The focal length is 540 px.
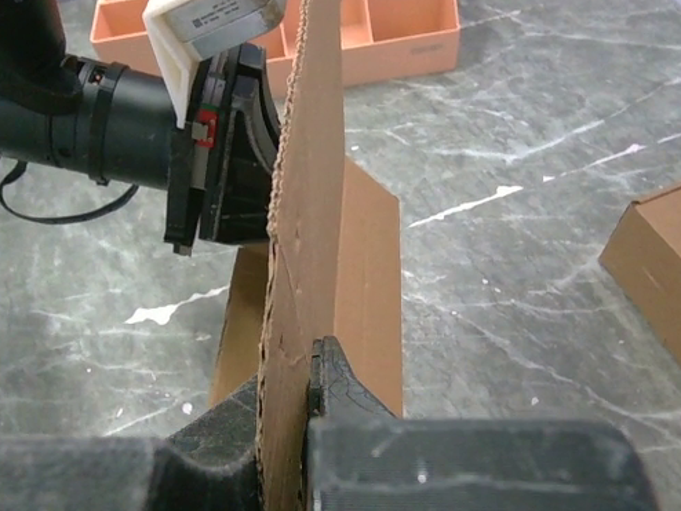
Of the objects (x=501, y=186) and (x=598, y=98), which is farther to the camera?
(x=598, y=98)

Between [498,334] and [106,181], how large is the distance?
0.26 m

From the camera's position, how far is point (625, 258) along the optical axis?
0.37 metres

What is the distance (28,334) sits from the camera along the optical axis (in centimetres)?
40.1

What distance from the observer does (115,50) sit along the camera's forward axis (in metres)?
0.47

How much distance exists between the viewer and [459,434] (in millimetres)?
33

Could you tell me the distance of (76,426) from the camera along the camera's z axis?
1.164 ft

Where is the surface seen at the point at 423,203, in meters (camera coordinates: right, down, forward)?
(0.068, -0.042, 0.445)

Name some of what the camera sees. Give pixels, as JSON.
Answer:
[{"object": "box", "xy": [324, 159]}]

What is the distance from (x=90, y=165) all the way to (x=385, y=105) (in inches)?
12.60

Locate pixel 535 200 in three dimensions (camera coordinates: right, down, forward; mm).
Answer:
(156, -44, 438)

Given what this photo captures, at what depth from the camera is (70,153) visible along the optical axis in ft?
0.85

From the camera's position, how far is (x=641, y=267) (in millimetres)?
356

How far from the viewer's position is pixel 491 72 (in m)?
0.54

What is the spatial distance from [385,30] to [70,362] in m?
0.43

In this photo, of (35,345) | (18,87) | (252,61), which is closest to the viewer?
(18,87)

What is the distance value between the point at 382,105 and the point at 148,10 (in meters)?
0.34

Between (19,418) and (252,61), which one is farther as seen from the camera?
(19,418)
